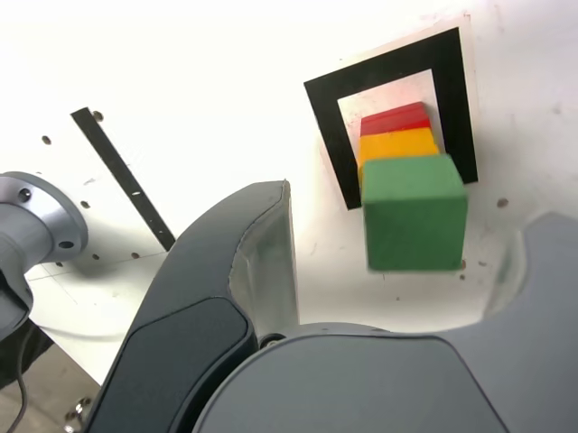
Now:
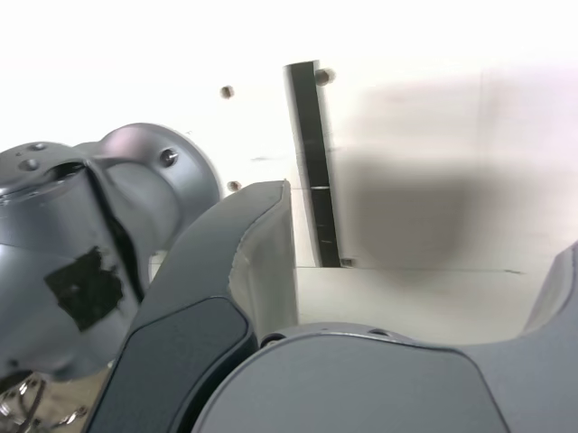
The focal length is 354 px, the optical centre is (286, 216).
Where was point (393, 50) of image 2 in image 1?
[127, 88]
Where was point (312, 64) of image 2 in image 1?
[87, 109]
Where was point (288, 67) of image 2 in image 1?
[73, 114]
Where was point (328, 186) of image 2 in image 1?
[140, 191]
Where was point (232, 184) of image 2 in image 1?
[82, 203]
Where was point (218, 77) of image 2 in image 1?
[33, 127]
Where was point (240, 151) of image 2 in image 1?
[75, 178]
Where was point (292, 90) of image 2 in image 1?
[83, 129]
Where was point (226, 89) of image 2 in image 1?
[45, 137]
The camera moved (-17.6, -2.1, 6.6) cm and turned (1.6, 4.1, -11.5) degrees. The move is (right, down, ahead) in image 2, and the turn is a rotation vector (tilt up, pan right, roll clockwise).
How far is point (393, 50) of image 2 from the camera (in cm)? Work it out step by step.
Same point in image 1: (127, 88)
Lens distortion: small
Corrected for the turn = (127, 88) rotated by (-1.6, -4.1, 11.5) degrees = (126, 63)
Parallax in x = 126 - 393 = -267 px
Pixels from centre = 126 - 286 = -160 px
Depth = (focal length * move right - pixels from centre * move ahead) / parallax = (354 * (-17.6) - (-160) * 6.6) / (-267) = (-6230.4 - (-1056)) / (-267) = -5174.4 / (-267) = 19.4 cm
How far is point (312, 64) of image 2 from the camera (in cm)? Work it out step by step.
Same point in image 1: (87, 109)
Lens distortion: small
Corrected for the turn = (87, 109) rotated by (-1.6, -4.1, 11.5) degrees = (80, 74)
Parallax in x = 80 - 312 = -232 px
Pixels from centre = 80 - 286 = -206 px
Depth = (focal length * move right - pixels from centre * move ahead) / parallax = (354 * (-17.6) - (-206) * 6.6) / (-232) = (-6230.4 - (-1359.6)) / (-232) = -4870.8 / (-232) = 21.0 cm
